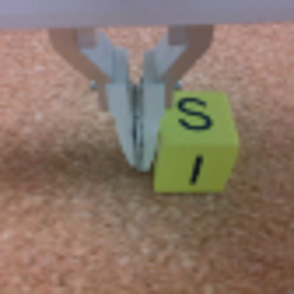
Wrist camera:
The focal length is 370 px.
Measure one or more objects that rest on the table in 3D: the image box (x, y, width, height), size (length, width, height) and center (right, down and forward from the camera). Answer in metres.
- yellow letter cube: [154, 91, 84, 101]; [0.043, 0.037, 0.028]; [0.022, -0.002, 0.179] m

